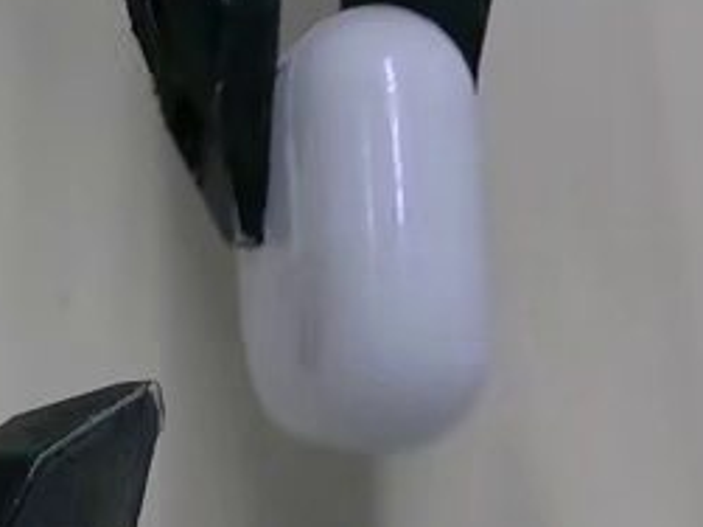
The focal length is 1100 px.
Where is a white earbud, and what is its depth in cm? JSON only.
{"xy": [362, 290], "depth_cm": 11.5}
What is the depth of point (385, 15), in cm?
13.0
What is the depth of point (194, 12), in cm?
12.0
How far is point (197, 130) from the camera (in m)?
0.125
